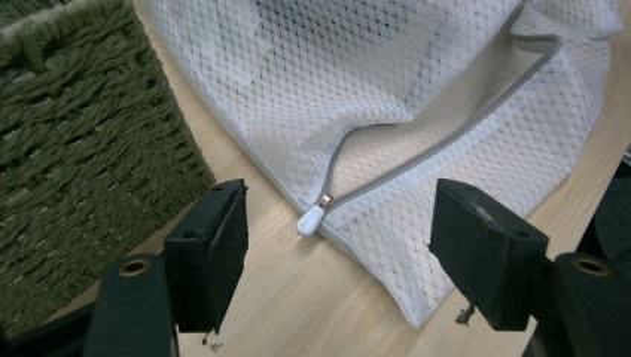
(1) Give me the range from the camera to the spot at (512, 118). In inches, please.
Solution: 9.4 inches
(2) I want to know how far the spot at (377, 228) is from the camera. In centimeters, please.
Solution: 18.5 centimeters
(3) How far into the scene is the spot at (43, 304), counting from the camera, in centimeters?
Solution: 14.9 centimeters
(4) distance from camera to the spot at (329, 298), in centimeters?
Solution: 17.0 centimeters
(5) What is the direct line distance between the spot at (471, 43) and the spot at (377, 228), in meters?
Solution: 0.140 meters
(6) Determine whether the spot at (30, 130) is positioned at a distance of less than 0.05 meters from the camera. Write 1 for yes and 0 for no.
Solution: 0
